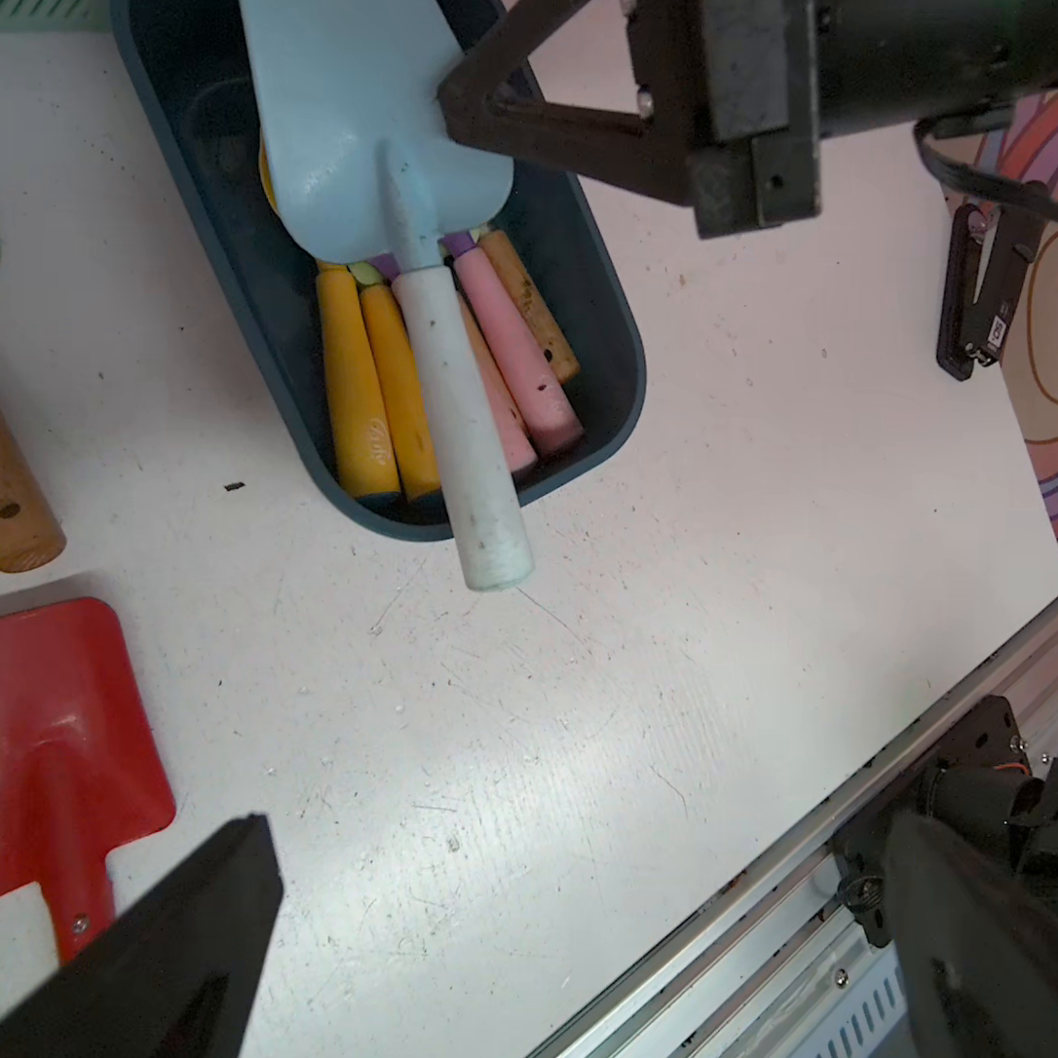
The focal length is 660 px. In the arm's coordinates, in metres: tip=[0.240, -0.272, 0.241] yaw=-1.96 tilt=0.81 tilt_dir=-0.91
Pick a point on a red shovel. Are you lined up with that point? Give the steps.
Red shovel: pixel (43, 780)
Where the gripper would land if lowered vertically: (341, 708)
Gap right in the picture ~ -0.103 m
Gap up in the picture ~ -0.017 m
Picture right, in the arm's axes = (cos(yaw), sin(yaw)) = (cos(-1.96), sin(-1.96)) = (-0.379, -0.925)
Picture up, in the arm's axes = (-sin(yaw), cos(yaw)) = (0.925, -0.379)
Move = gap right * picture right + gap up * picture up = -0.103 * (-0.379, -0.925) + (-0.017) * (0.925, -0.379) = (0.023, 0.102) m
New position = tip + move = (0.240, -0.272) + (0.023, 0.102) = (0.263, -0.170) m
Distance to move = sqrt(0.023**2 + 0.102**2) = 0.105 m
Lined up (within 0.02 m)? 0.105 >= 0.02, so no
